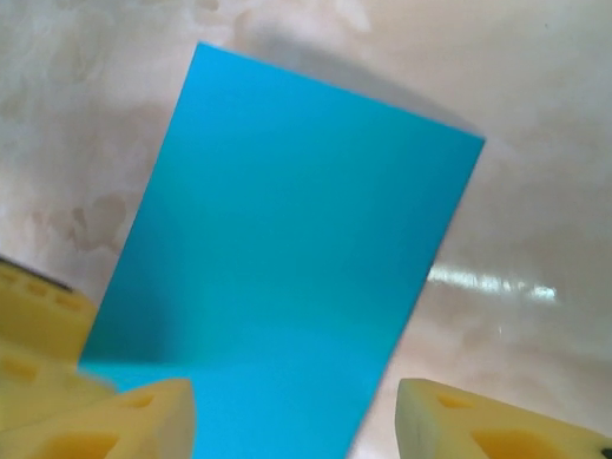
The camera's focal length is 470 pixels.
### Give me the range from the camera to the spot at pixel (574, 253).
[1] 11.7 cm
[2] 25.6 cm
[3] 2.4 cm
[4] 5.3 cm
[1] 11.7 cm

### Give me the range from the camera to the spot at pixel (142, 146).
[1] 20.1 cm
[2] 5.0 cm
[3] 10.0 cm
[1] 20.1 cm

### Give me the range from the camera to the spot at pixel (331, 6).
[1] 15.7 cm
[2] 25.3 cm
[1] 15.7 cm

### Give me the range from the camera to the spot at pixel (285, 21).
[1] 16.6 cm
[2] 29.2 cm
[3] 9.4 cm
[1] 16.6 cm

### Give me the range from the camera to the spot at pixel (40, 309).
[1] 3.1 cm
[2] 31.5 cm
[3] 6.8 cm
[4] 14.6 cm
[4] 14.6 cm

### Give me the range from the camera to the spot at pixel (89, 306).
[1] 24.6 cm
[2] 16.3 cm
[2] 16.3 cm

